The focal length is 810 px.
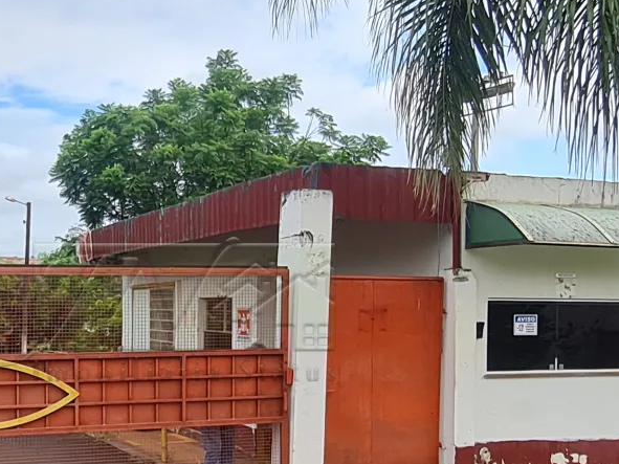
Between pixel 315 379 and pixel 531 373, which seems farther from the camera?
pixel 531 373

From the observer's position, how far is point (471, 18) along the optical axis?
5884mm

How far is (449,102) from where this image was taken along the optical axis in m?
6.11

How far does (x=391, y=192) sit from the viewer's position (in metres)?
8.10

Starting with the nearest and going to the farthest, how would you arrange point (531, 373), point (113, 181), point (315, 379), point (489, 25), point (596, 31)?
1. point (596, 31)
2. point (489, 25)
3. point (315, 379)
4. point (531, 373)
5. point (113, 181)

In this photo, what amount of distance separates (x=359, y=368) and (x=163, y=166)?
586 inches

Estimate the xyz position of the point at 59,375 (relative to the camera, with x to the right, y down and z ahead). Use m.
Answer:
(-2.01, 1.16, 6.21)

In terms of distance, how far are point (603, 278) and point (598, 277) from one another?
0.08 metres

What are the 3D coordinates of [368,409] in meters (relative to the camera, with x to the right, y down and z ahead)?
(0.55, 1.73, 7.94)

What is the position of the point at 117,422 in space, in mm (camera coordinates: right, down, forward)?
(-1581, 1584, 6435)

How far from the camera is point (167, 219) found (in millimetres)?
11096

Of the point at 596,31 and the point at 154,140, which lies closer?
the point at 596,31

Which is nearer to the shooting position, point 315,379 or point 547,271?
point 315,379

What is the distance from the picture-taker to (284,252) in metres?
7.29

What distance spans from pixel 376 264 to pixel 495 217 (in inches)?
72.3

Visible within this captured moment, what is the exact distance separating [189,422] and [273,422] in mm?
797

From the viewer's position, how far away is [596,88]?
4804mm

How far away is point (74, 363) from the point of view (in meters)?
6.27

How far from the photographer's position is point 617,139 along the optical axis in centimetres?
485

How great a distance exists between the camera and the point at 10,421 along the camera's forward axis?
19.6ft

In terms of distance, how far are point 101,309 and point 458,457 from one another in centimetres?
394

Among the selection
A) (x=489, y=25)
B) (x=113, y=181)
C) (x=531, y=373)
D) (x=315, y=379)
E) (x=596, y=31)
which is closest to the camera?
(x=596, y=31)

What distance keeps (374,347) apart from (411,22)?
10.6ft
